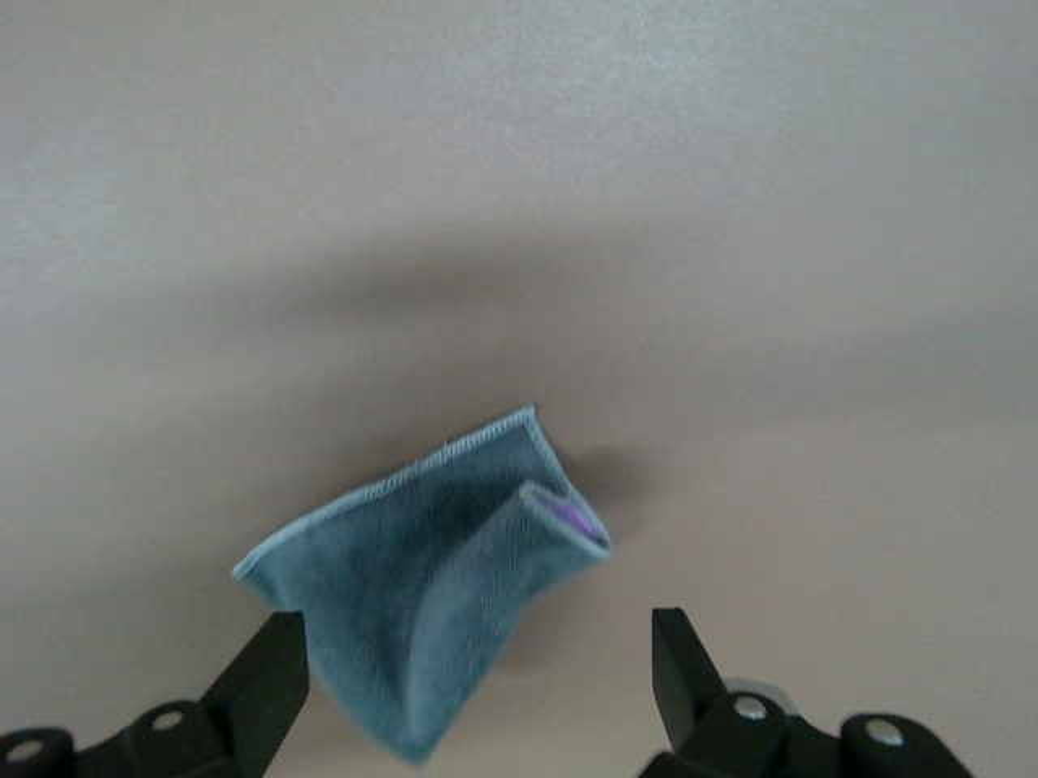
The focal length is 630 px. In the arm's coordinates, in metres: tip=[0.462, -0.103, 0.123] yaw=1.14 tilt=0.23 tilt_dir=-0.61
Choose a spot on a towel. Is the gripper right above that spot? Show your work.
Towel: at (412, 574)
Going straight down, the gripper lands at: (507, 425)
Gap right in the image ≈ -0.047 m
Gap up in the image ≈ -0.075 m
Image right, in the arm's axes = (cos(yaw), sin(yaw)) = (cos(1.14), sin(1.14)) = (0.418, 0.909)
Image up, in the arm's axes = (-sin(yaw), cos(yaw)) = (-0.909, 0.418)
Move = gap right × image right + gap up × image up = -0.047 × (0.418, 0.909) + (-0.075) × (-0.909, 0.418) = (0.049, -0.074) m
New position = tip + move = (0.462, -0.103) + (0.049, -0.074) = (0.511, -0.177) m
Distance to move = √(0.049² + (-0.074)²) = 0.089 m
Lined up (within 0.02 m)? 0.089 ≥ 0.02, so no
